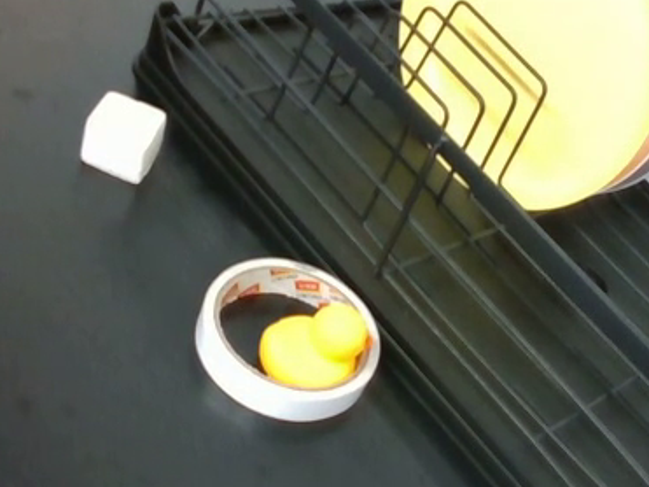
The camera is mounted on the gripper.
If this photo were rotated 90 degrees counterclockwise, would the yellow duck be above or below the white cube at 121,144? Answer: above
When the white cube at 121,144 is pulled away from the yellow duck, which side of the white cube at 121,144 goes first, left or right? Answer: left
